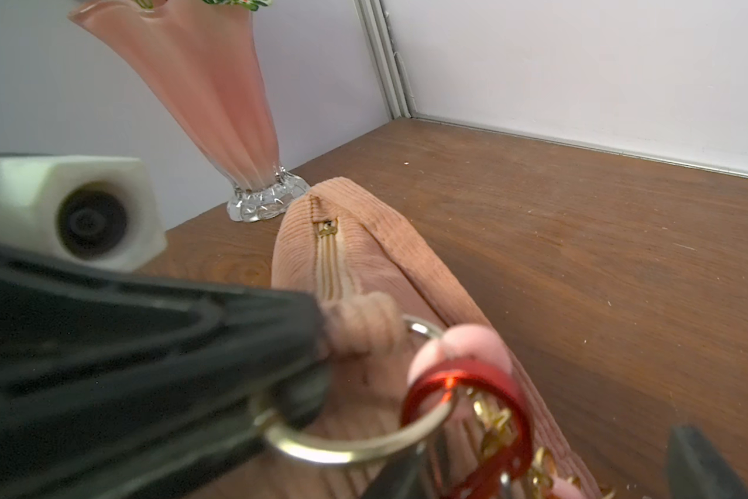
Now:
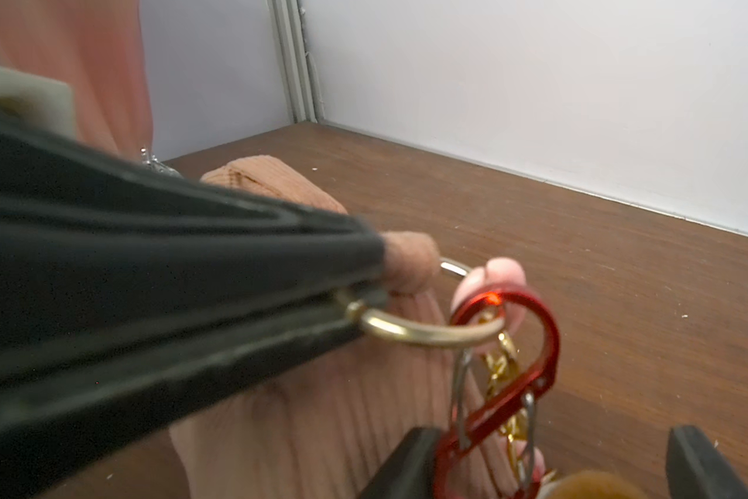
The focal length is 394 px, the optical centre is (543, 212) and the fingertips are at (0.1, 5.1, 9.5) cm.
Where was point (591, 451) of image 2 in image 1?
[657, 454]
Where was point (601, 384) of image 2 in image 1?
[672, 380]
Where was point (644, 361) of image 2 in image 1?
[724, 355]
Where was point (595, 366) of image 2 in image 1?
[666, 360]
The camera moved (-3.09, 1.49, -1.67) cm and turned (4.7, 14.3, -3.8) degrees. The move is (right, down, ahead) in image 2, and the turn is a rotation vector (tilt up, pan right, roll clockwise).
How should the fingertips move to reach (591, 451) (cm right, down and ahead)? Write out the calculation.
In image 1: (657, 454)
Lens distortion: small
Without the rotation = (657, 454) rotated by (-4.7, -14.3, 3.8) degrees = (542, 495)
Shift in x = 542 - 591 = -49 px
Pixels from centre = 542 - 543 = -1 px
Depth = (focal length · move right - pixels from centre · move ahead) / shift = (394 · (-3.09) - (-1) · (-1.67)) / (-49) = (-1217.46 - 1.67) / (-49) = -1219.13 / (-49) = 24.9 cm
Right of the camera ≈ 3.0 cm
Down from the camera ≈ 14.1 cm
From the fingertips = (right, down, depth) - fingertips = (3.0, 14.1, 24.9) - (0.1, 5.1, 9.5) = (2.9, 9.0, 15.4) cm
Between the fingers? no
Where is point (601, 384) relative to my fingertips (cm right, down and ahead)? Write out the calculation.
In image 1: (672, 380)
Lens distortion: small
Without the rotation = (672, 380) rotated by (-4.7, -14.3, 3.8) degrees = (560, 416)
Shift in x = 560 - 601 = -41 px
Pixels from centre = 560 - 543 = 17 px
Depth = (focal length · move right - pixels from centre · move ahead) / shift = (394 · (-3.09) - 17 · (-1.67)) / (-41) = (-1217.46 - (-28.39)) / (-41) = -1189.07 / (-41) = 29.0 cm
Right of the camera ≈ 4.3 cm
Down from the camera ≈ 11.8 cm
From the fingertips = (right, down, depth) - fingertips = (4.3, 11.8, 29.0) - (0.1, 5.1, 9.5) = (4.2, 6.7, 19.5) cm
Between the fingers? no
